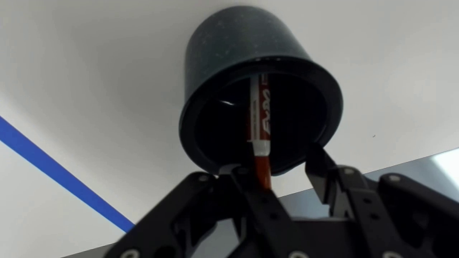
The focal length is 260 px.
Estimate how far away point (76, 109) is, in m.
0.24
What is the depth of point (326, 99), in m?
0.15
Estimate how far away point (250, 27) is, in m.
0.16
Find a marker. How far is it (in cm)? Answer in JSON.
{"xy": [260, 120], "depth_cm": 17.7}
